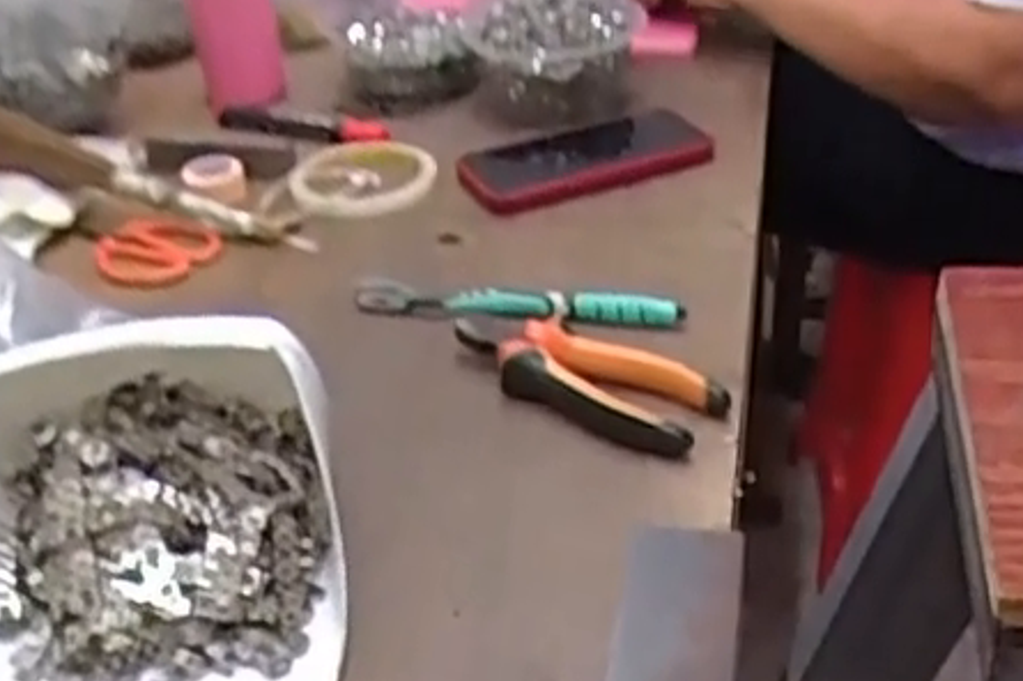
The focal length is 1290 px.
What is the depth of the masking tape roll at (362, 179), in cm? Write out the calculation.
Opposite edges: (285, 183), (437, 174)
True size across the view ≈ 10.3 cm
Size in pixels = sqrt((437 - 285)^2 + (183 - 174)^2) = 152 px
Distance from the camera = focal length * true size / size in pixels = 1290 * 10.3 / 152 = 87.4 cm
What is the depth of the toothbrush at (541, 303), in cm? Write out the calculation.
Opposite edges: (354, 294), (686, 314)
True size across the view ≈ 18.4 cm
Size in pixels = sqrt((686 - 354)^2 + (314 - 294)^2) = 333 px
Distance from the camera = focal length * true size / size in pixels = 1290 * 18.4 / 333 = 71.3 cm
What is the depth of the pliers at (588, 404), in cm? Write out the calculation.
Opposite edges: (454, 323), (728, 413)
True size across the view ≈ 14.5 cm
Size in pixels = sqrt((728 - 454)^2 + (413 - 323)^2) = 288 px
Distance from the camera = focal length * true size / size in pixels = 1290 * 14.5 / 288 = 64.9 cm
